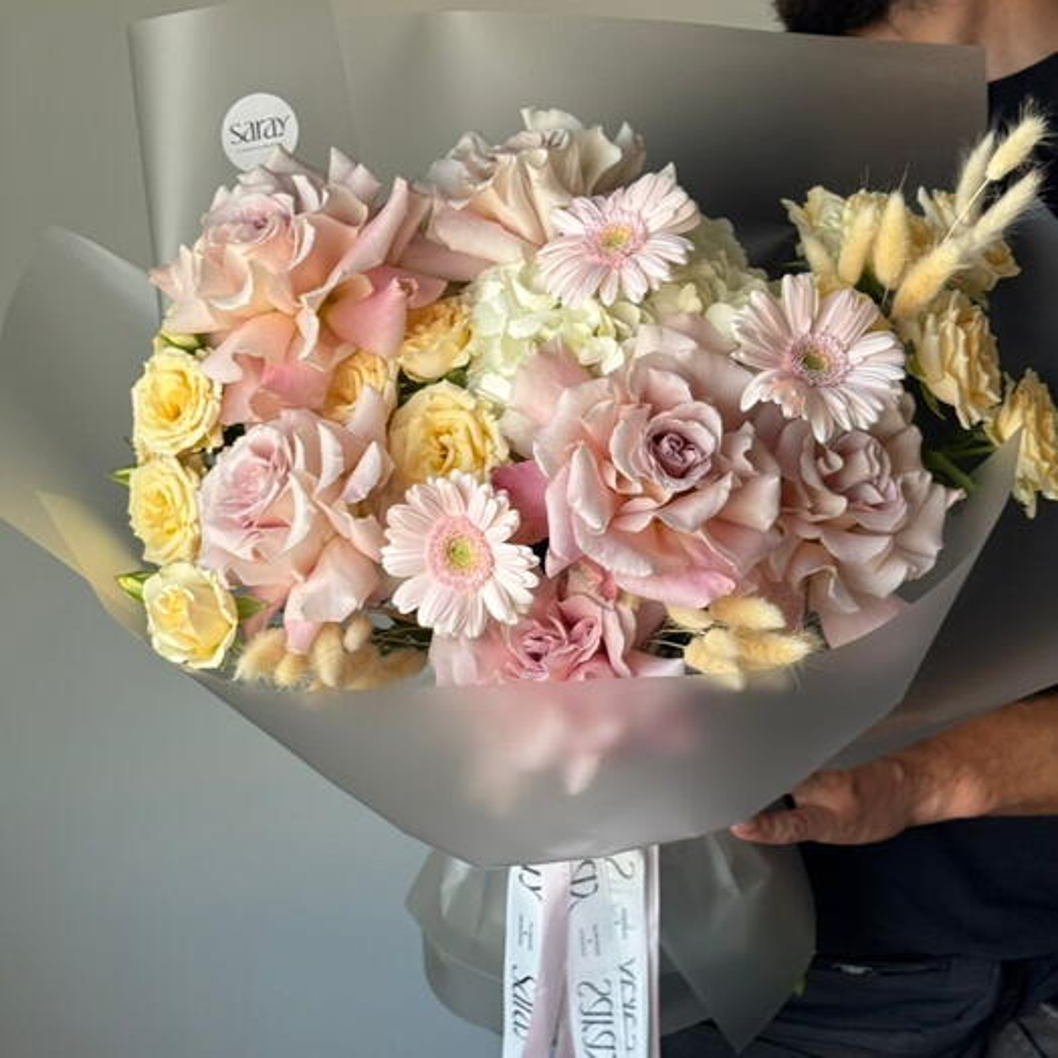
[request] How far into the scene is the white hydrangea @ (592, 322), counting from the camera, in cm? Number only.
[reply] 113.3
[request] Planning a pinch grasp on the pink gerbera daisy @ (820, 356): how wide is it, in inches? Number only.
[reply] 3.3
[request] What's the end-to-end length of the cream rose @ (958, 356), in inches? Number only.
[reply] 2.6
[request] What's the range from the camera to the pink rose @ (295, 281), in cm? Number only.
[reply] 116.1
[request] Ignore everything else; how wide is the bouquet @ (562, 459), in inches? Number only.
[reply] 18.3
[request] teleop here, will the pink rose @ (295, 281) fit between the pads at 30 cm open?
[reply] yes
